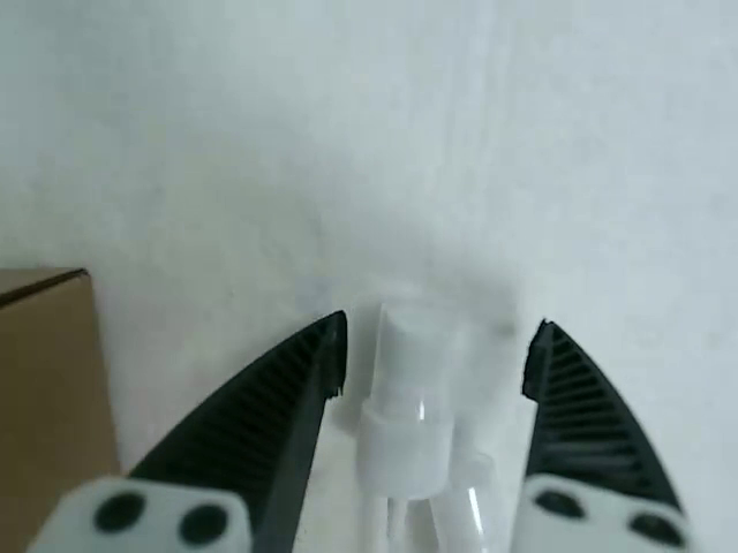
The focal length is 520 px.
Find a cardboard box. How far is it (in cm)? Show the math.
Location: (58, 438)
Endpoints: (59, 270), (59, 495)
Size in the image = 495 - 270 = 225 px
Physical size ≈ 5.2 cm
Distance = focal length · physical size / size in the image = 520 · 5.2 / 225 = 12.0 cm
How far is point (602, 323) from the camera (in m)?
0.141
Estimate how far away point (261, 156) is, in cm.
13.2
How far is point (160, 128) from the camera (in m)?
0.130
